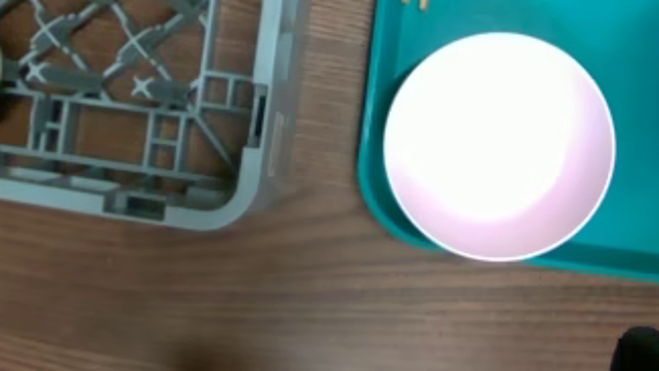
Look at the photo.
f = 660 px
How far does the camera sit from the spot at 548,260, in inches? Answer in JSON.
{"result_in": 15.2}
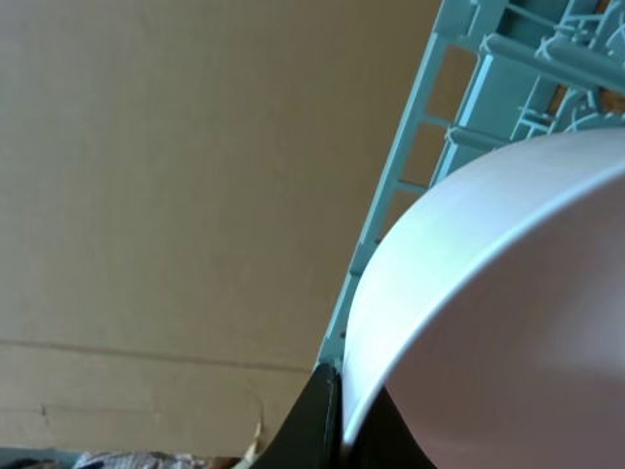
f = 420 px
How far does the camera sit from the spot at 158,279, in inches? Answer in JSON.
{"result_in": 16.8}
